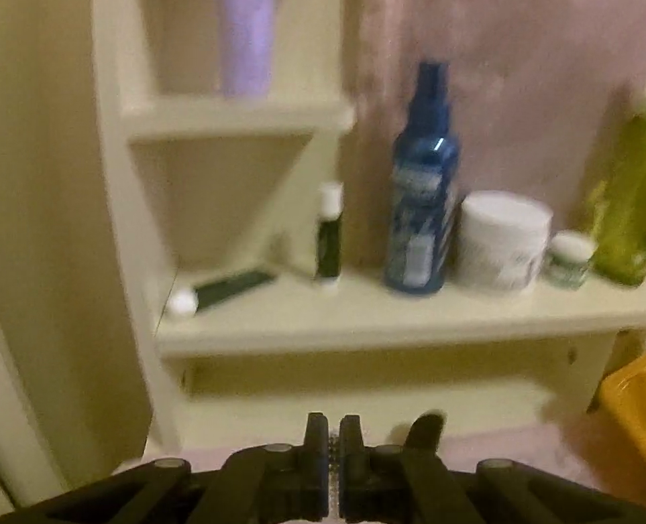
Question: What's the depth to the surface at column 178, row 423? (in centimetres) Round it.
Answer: Maybe 28 cm.

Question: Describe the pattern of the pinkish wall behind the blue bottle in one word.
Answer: Mottled

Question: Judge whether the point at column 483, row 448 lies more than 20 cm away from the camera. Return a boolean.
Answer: True

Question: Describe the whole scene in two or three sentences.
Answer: A cream-coloured shelf unit stands against a mottled pinkish wall, holding several toiletry-like containers, including a blue bottle, a white tub and a dark tube with a white cap. A yellow-green bottle is partly visible at the right, and a purple container sits on the upper shelf. Black gripper jaws reach in from the bottom of the view.

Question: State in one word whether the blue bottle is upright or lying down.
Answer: Upright

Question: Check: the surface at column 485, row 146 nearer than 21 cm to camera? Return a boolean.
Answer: False

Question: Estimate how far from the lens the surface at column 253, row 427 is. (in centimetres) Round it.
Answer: 30 cm.

